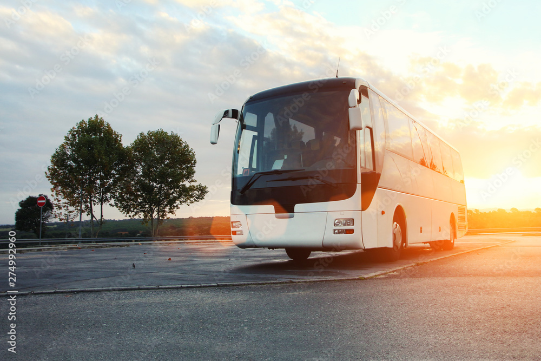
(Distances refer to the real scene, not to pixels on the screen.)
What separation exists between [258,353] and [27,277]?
6.77 meters

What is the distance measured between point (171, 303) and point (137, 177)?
1574 inches

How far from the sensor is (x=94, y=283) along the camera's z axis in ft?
24.5

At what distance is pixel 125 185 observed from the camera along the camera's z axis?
42.2 metres

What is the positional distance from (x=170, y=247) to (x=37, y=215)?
43.0 m

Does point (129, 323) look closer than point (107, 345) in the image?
No

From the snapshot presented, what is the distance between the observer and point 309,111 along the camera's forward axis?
30.6ft

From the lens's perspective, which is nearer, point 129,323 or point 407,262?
point 129,323

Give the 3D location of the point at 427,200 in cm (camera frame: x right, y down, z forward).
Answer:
(455, 58, 1308)

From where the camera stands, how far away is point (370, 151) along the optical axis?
362 inches

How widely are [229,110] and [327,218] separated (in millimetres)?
3587

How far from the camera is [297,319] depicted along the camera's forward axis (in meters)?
4.59

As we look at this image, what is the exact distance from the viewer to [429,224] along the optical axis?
522 inches

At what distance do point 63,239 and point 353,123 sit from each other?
75.9 ft

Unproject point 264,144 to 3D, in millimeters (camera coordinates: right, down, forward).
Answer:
(-119, -750, 9461)

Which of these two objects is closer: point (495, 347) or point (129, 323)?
point (495, 347)

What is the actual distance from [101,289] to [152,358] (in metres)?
3.73

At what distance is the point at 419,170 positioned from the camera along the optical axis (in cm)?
1259

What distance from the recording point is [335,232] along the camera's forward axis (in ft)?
27.9

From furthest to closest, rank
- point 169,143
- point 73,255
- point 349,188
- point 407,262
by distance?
point 169,143
point 73,255
point 407,262
point 349,188

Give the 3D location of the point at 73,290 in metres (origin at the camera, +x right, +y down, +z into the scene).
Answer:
(-2.88, 1.61, 6.60)

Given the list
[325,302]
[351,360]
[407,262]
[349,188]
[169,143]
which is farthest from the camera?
[169,143]

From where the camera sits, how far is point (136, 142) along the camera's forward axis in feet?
146
